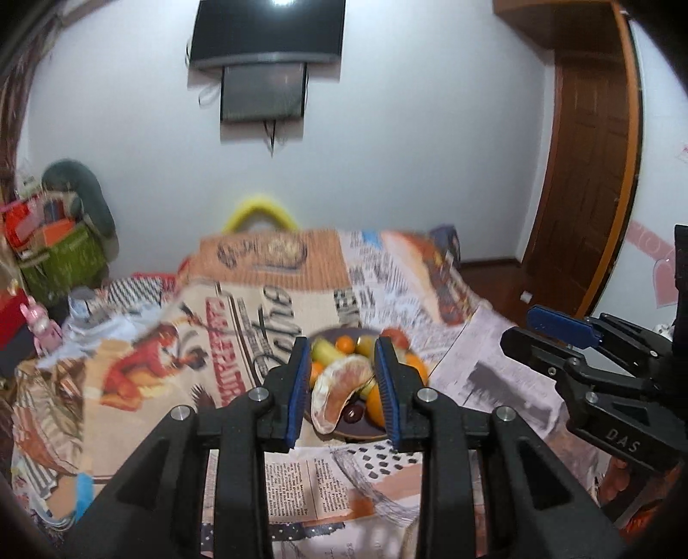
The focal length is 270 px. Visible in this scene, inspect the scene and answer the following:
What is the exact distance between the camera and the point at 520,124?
1376 mm

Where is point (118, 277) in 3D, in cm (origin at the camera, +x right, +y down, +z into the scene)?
(-140.0, 0.0, 119.1)

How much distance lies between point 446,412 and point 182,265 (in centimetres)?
82.0

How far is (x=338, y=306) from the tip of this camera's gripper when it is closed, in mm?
378

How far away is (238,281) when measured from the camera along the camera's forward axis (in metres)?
0.510

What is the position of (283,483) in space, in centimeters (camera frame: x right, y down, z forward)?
(-6.6, 22.2, 21.4)

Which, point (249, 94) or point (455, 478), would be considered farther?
point (249, 94)

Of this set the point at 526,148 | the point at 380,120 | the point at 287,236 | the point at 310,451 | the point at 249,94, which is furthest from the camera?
the point at 526,148

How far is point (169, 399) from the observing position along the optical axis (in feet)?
0.850

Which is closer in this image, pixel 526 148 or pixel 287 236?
pixel 287 236

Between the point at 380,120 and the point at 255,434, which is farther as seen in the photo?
the point at 380,120

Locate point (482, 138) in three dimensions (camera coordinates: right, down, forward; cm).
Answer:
(89.5, -90.5, 138.3)

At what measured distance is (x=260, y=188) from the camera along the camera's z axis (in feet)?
4.060

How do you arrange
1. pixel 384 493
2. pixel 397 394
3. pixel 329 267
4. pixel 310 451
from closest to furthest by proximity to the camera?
pixel 397 394, pixel 384 493, pixel 310 451, pixel 329 267

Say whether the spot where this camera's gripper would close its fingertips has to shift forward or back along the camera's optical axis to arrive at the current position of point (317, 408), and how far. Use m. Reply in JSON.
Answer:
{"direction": "forward", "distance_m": 0.136}

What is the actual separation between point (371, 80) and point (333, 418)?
142.3 centimetres

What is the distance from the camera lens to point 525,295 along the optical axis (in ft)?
5.410

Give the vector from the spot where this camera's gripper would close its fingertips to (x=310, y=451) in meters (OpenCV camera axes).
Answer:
(-0.040, 0.166, 0.125)

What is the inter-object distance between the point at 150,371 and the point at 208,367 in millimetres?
89

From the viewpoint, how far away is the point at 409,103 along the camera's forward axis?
1.183 m

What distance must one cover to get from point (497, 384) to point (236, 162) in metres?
1.326

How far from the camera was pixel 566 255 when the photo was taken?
4.849 ft

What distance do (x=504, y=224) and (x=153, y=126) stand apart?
2.416m

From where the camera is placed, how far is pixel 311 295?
20.85 inches

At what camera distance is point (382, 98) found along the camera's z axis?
1142 millimetres

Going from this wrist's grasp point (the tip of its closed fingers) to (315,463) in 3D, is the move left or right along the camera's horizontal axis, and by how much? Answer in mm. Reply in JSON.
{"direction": "left", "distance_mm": 33}

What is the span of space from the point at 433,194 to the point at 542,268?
3.865 feet
